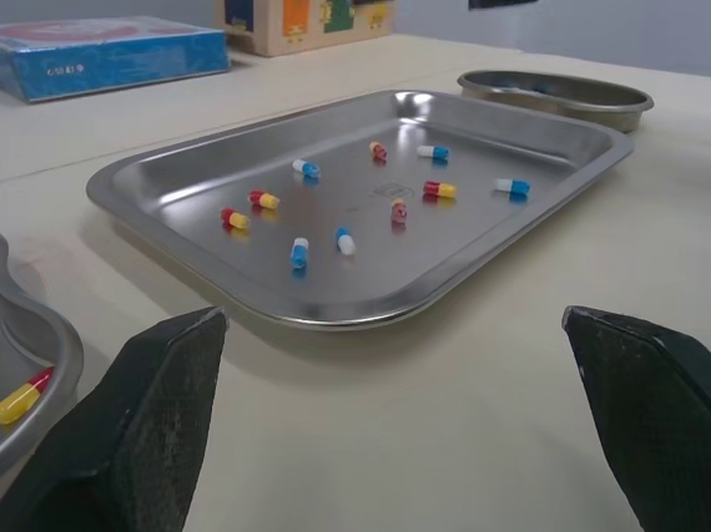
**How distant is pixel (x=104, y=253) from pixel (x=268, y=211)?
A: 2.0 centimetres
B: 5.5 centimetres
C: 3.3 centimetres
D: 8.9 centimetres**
D

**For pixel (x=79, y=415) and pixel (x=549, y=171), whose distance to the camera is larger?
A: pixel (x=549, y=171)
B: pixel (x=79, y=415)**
A

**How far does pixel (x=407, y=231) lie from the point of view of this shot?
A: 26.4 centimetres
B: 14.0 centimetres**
A

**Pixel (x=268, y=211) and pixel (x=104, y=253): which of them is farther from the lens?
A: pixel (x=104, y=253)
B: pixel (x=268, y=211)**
B

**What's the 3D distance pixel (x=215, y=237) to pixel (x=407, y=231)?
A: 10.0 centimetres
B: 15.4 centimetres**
A

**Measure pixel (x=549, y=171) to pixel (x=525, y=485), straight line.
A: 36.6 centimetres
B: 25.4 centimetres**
B

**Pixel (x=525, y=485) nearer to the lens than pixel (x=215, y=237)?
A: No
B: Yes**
B

